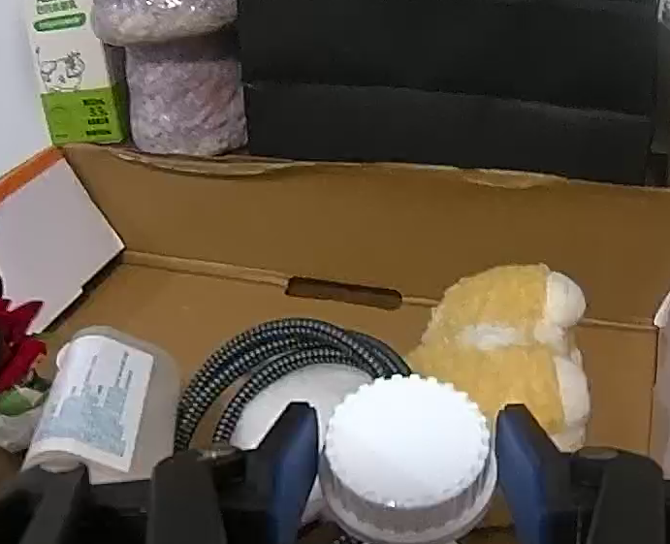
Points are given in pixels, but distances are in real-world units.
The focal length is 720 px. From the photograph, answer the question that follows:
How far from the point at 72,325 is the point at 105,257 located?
1.95 inches

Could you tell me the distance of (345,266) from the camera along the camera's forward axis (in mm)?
346

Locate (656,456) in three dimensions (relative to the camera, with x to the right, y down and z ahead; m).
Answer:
(0.112, 0.066, 0.232)

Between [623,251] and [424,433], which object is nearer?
[424,433]

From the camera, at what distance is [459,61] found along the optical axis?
0.394 metres

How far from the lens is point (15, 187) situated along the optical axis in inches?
13.65

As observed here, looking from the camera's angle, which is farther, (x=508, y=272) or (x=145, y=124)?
(x=145, y=124)

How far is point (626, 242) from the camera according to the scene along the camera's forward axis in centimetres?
28.1

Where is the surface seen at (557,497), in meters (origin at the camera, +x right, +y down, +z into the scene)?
(0.031, 0.033, 0.097)

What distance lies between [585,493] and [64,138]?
576mm

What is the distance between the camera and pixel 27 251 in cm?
34.5

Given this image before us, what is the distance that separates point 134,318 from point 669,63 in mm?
315

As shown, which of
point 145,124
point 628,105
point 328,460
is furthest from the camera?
point 145,124

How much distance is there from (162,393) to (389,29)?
26.6 cm

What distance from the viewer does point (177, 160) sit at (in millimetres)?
353

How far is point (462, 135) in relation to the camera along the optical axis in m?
0.413

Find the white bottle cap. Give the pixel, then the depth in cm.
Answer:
(407,438), 14.0 cm

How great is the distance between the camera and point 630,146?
367 millimetres
